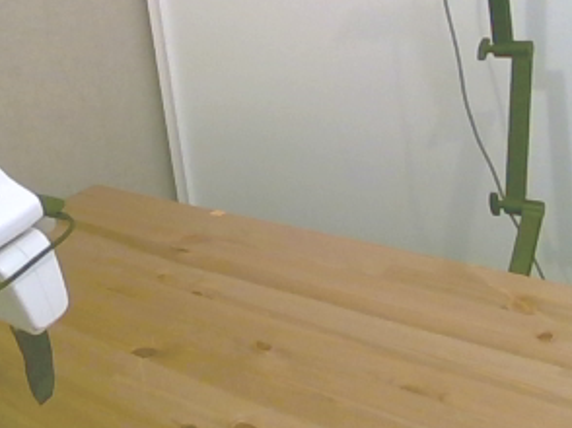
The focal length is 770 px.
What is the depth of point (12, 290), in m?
0.59
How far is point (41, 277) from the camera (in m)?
0.60
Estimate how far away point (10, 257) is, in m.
0.59
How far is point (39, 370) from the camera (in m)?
0.66
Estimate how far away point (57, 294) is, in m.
0.61
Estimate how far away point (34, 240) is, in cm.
60.4
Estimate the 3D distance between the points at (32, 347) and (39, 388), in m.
0.05
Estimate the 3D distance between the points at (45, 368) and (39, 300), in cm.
10.5
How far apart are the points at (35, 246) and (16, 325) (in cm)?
8.3
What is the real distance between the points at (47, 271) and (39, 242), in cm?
2.4
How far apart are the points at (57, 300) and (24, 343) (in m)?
0.06
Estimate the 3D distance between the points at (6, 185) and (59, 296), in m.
0.10
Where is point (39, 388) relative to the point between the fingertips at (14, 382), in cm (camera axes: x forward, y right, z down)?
-4.1, 3.2, -1.0
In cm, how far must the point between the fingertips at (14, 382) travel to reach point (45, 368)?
6.2
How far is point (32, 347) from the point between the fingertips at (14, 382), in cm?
8.6
